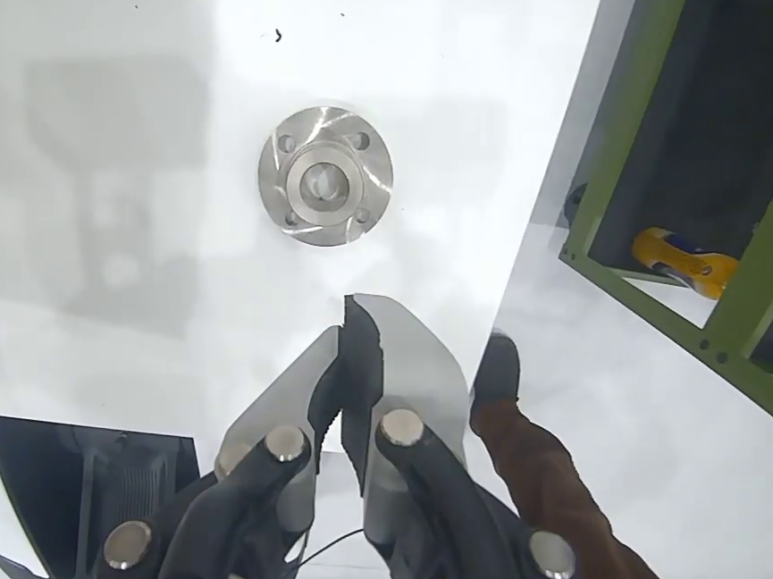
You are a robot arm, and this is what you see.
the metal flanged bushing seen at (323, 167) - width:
56 mm.
